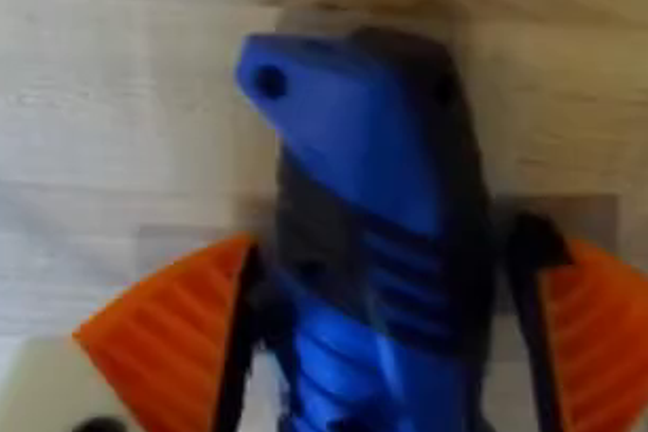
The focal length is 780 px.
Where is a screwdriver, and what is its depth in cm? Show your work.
Location: (371, 278)
Endpoints: (260, 289), (492, 268)
Size in the image = sqrt((492 - 260)^2 + (289 - 268)^2) = 233 px
Actual size ≈ 5.7 cm
Depth = focal length * actual size / size in the image = 780 * 5.7 / 233 = 19.1 cm
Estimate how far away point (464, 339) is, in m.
0.19
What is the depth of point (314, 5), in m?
0.18
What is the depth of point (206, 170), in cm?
19.5
